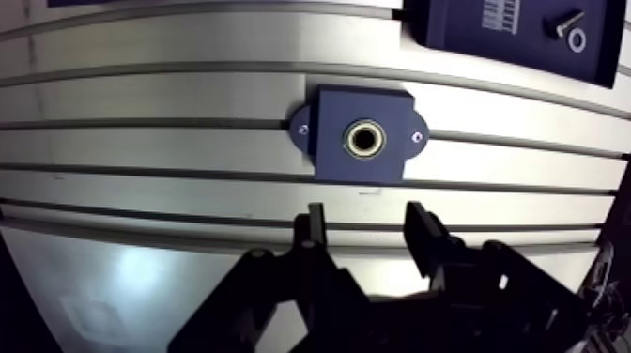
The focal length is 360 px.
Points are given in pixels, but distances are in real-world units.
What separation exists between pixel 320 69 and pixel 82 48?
0.717 ft

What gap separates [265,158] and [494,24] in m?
0.23

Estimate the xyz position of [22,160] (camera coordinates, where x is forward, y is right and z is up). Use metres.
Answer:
(0.320, -0.320, 0.023)

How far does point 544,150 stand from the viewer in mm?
309

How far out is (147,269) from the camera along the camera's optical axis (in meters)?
0.36

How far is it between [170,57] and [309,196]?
0.579 feet

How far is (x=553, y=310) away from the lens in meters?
0.09

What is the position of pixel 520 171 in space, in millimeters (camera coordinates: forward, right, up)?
(319, 223, 9)

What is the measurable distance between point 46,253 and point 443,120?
18.67 inches

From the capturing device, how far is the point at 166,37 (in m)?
0.27

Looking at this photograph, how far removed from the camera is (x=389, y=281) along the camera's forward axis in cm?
37.2

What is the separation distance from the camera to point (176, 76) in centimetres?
28.4

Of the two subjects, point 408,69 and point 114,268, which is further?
point 114,268

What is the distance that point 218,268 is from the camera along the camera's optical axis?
361 millimetres

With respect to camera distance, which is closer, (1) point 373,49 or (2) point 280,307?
(1) point 373,49

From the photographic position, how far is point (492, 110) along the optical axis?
0.29 meters
